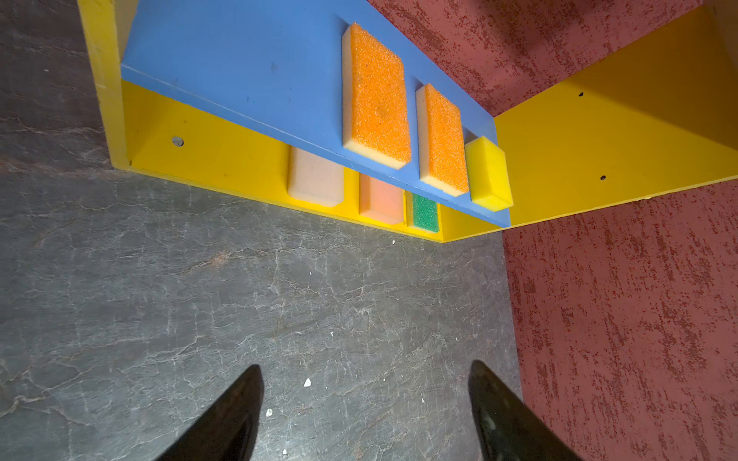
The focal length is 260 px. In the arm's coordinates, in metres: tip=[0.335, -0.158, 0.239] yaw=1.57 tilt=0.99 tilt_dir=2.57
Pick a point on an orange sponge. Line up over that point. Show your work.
Orange sponge: at (375, 97)
Going straight down, the gripper lands at: (216, 341)
Error right in the picture: about 0.064 m
Error up in the picture: about 0.202 m
Picture right, in the arm's axes = (cos(yaw), sin(yaw)) = (cos(1.57), sin(1.57)) = (0.001, 1.000)
Picture up, in the arm's axes = (-sin(yaw), cos(yaw)) = (-1.000, 0.001)
Move = error right * picture right + error up * picture up = 0.064 * (0.001, 1.000) + 0.202 * (-1.000, 0.001) = (-0.202, 0.064) m
New position = tip + move = (0.335, -0.158) + (-0.202, 0.064) = (0.133, -0.094) m
Length of the move = sqrt((-0.202)^2 + 0.064^2) = 0.212 m
Lined up before the move (within 0.02 m)? 0.212 >= 0.02, so no
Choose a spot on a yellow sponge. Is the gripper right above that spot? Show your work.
Yellow sponge: at (485, 162)
Going straight down, the gripper lands at: (216, 341)
Error right in the picture: about 0.260 m
Error up in the picture: about 0.210 m
Picture right, in the arm's axes = (cos(yaw), sin(yaw)) = (cos(1.57), sin(1.57)) = (0.001, 1.000)
Picture up, in the arm's axes = (-sin(yaw), cos(yaw)) = (-1.000, 0.001)
Move = error right * picture right + error up * picture up = 0.260 * (0.001, 1.000) + 0.210 * (-1.000, 0.001) = (-0.210, 0.260) m
New position = tip + move = (0.335, -0.158) + (-0.210, 0.260) = (0.125, 0.102) m
Length of the move = sqrt((-0.210)^2 + 0.260^2) = 0.334 m
Lined up (within 0.02 m)? 0.334 >= 0.02, so no
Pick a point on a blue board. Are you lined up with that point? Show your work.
Blue board: at (244, 60)
Going straight down, the gripper lands at: (216, 341)
Error right in the picture: about -0.041 m (as if seen from straight overhead; perspective puts the point's pixel right of the landing spot)
Error up in the picture: about 0.185 m
Picture right, in the arm's axes = (cos(yaw), sin(yaw)) = (cos(1.57), sin(1.57)) = (0.001, 1.000)
Picture up, in the arm's axes = (-sin(yaw), cos(yaw)) = (-1.000, 0.001)
Move = error right * picture right + error up * picture up = -0.041 * (0.001, 1.000) + 0.185 * (-1.000, 0.001) = (-0.185, -0.041) m
New position = tip + move = (0.335, -0.158) + (-0.185, -0.041) = (0.150, -0.199) m
Length of the move = sqrt((-0.185)^2 + (-0.041)^2) = 0.189 m
Lined up (within 0.02 m)? 0.189 >= 0.02, so no
